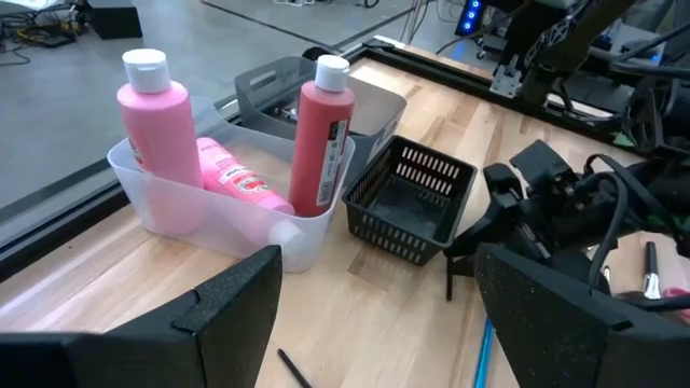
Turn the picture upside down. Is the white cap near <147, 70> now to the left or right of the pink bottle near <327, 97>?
right
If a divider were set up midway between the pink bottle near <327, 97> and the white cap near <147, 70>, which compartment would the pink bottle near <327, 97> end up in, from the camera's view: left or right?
right
